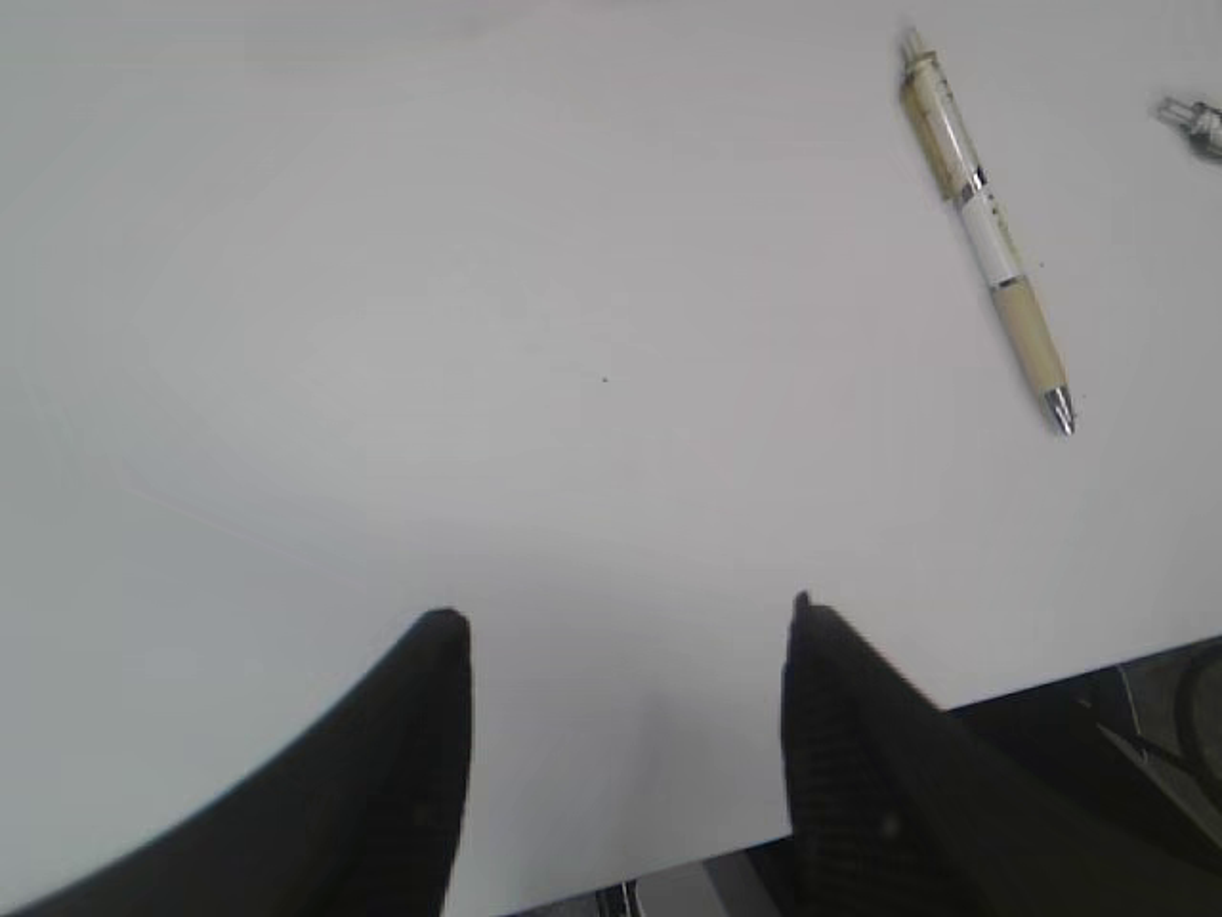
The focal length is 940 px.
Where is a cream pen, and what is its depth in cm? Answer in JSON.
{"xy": [984, 218], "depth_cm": 31.9}
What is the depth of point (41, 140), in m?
0.307
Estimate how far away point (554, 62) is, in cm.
32.2
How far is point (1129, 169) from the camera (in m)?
0.334
